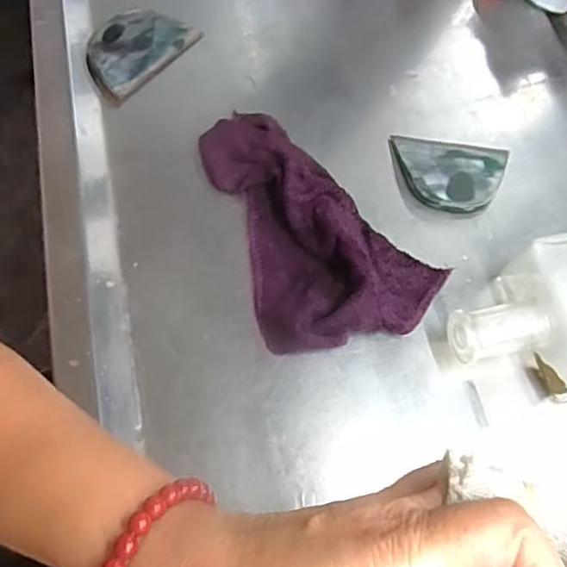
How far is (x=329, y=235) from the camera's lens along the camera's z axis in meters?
0.374

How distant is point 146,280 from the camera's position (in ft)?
1.220

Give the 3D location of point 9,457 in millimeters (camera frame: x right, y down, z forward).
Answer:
(-100, 63, 220)

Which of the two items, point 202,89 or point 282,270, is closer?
point 282,270

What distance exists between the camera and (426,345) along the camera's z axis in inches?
14.78

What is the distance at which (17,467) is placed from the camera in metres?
0.216

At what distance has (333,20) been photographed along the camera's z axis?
0.520 metres

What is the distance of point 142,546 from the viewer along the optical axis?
7.67 inches

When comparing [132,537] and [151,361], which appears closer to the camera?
[132,537]

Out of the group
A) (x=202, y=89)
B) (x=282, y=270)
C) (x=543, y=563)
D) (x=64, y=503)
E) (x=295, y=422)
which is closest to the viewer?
(x=543, y=563)

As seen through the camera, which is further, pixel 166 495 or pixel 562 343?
pixel 562 343

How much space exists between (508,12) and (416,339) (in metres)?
0.324

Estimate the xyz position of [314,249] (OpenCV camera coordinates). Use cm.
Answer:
(2.0, -2.1, 38.0)

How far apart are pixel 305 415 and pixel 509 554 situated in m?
0.174

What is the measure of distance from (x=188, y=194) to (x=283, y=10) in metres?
0.205

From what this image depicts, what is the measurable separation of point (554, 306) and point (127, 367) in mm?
248

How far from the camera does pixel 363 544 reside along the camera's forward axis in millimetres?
178

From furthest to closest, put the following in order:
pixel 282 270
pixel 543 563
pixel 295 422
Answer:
pixel 282 270 > pixel 295 422 > pixel 543 563

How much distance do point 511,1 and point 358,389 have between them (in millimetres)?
379

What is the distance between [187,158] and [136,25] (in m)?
0.123

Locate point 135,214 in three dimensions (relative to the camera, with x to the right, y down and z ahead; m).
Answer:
(-0.096, -0.044, 0.392)

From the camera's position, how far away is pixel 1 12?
1252 mm

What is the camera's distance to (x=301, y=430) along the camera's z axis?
0.338 m
